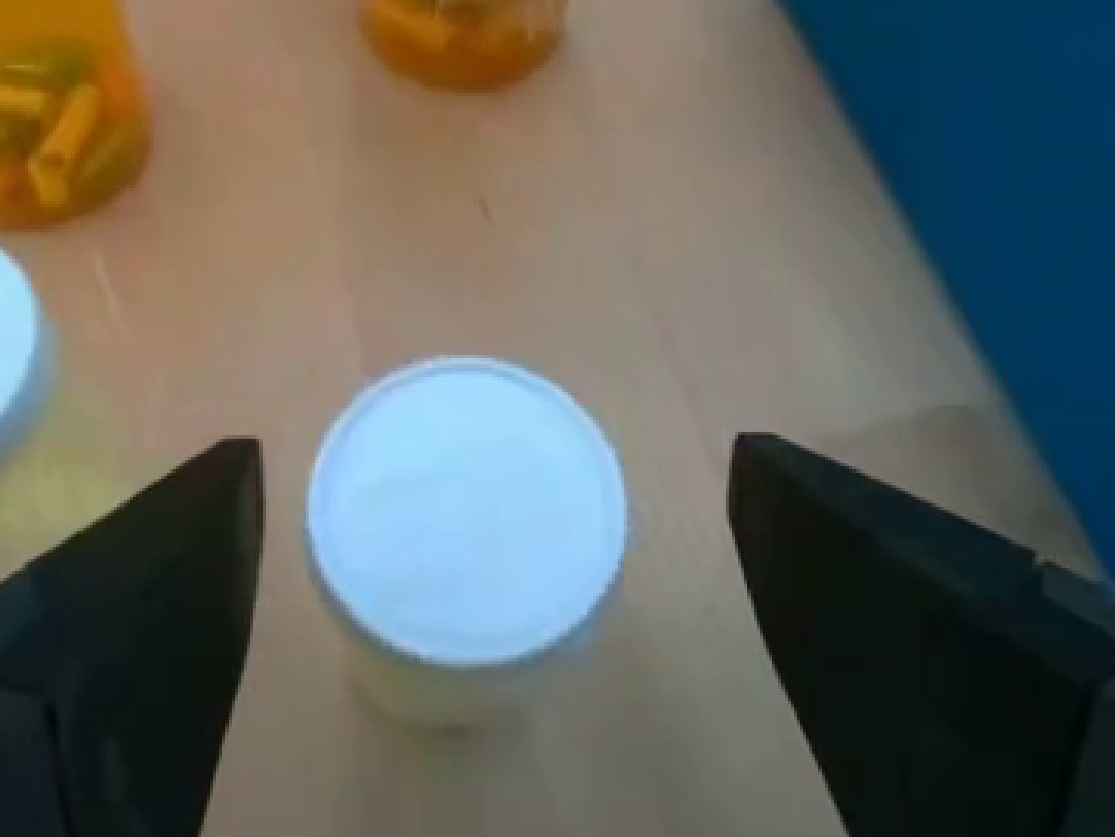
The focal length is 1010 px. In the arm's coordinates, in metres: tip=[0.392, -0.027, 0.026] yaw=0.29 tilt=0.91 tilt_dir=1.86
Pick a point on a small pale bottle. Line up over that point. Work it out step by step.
Small pale bottle: pixel (464, 520)
Where the gripper would land: (521, 490)
Gap right in the picture ~ -0.007 m
Gap up in the picture ~ -0.014 m
Picture right, in the arm's axes = (cos(yaw), sin(yaw)) = (cos(0.29), sin(0.29)) = (0.958, 0.286)
Picture up, in the arm's axes = (-sin(yaw), cos(yaw)) = (-0.286, 0.958)
Move = gap right * picture right + gap up * picture up = -0.007 * (0.958, 0.286) + (-0.014) * (-0.286, 0.958) = (-0.003, -0.015) m
Goal = tip + move = (0.392, -0.027) + (-0.003, -0.015) = (0.389, -0.042) m
Distance to move = sqrt((-0.003)**2 + (-0.015)**2) = 0.015 m
Lined up before moving (within 0.02 m)? 0.015 < 0.02, so yes
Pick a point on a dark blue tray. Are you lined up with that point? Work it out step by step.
Dark blue tray: pixel (1045, 103)
Where the gripper would land: (521, 490)
Gap right in the picture ~ 0.071 m
Gap up in the picture ~ 0.053 m
Picture right, in the arm's axes = (cos(yaw), sin(yaw)) = (cos(0.29), sin(0.29)) = (0.958, 0.286)
Picture up, in the arm's axes = (-sin(yaw), cos(yaw)) = (-0.286, 0.958)
Move = gap right * picture right + gap up * picture up = 0.071 * (0.958, 0.286) + 0.053 * (-0.286, 0.958) = (0.053, 0.071) m
Goal = tip + move = (0.392, -0.027) + (0.053, 0.071) = (0.445, 0.044) m
Distance to move = sqrt(0.053**2 + 0.071**2) = 0.089 m
Lined up (within 0.02 m)? 0.089 >= 0.02, so no
